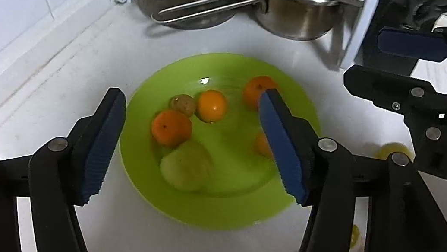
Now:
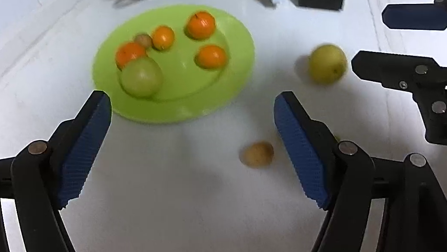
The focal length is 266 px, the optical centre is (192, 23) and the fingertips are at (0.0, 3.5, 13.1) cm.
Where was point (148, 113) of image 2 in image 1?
[187, 213]
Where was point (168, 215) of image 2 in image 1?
out of view
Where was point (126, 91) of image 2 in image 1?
[163, 181]
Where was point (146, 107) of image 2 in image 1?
[185, 203]
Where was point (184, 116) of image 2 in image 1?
[228, 222]
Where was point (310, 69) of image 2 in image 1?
[377, 151]
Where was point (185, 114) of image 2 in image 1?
[231, 219]
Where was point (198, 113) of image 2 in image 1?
[247, 220]
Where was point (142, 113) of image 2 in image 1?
[179, 212]
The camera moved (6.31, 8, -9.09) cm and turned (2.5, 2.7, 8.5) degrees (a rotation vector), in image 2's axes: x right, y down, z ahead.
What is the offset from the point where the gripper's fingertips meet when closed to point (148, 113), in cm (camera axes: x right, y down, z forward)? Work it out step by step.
Match in image 1: (187, 213)
Lens distortion: too large to triangulate
Depth ~ 27.9 cm
Right of the camera ~ -4.9 cm
Down from the camera ~ 10.0 cm
From the fingertips = (right, down, depth) - fingertips = (-4.9, 10.0, 27.9) - (0.0, 3.5, 13.1) = (-4.9, 6.5, 14.8) cm
Would the fingertips close on that exact spot? no
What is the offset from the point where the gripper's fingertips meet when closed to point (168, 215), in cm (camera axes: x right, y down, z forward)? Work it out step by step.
Match in image 1: out of view, so can't triangulate
Depth ~ 19.9 cm
Right of the camera ~ -2.3 cm
Down from the camera ~ 17.8 cm
From the fingertips = (right, down, depth) - fingertips = (-2.3, 17.8, 19.9) - (0.0, 3.5, 13.1) = (-2.3, 14.3, 6.8) cm
Would the fingertips close on that exact spot? no
